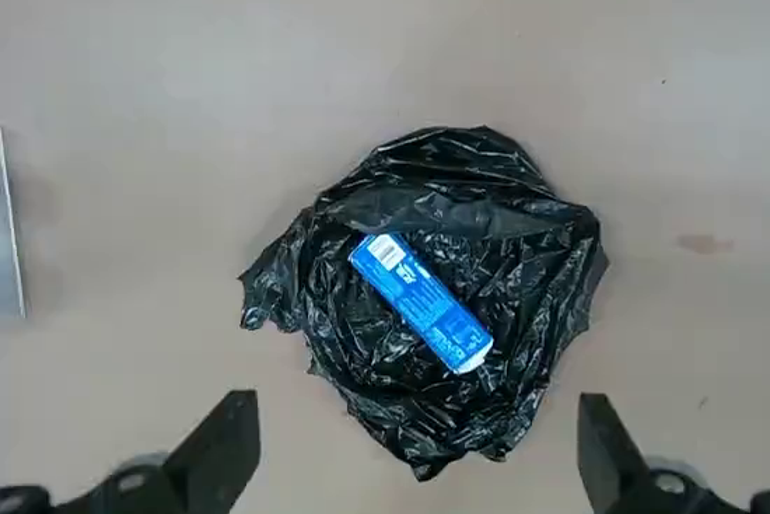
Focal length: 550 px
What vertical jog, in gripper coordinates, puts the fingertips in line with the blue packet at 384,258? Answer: 3.8 centimetres down.
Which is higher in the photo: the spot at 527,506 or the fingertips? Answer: The fingertips.
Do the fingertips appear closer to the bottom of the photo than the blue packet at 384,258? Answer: Yes.
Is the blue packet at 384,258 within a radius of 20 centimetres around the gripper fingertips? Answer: No.
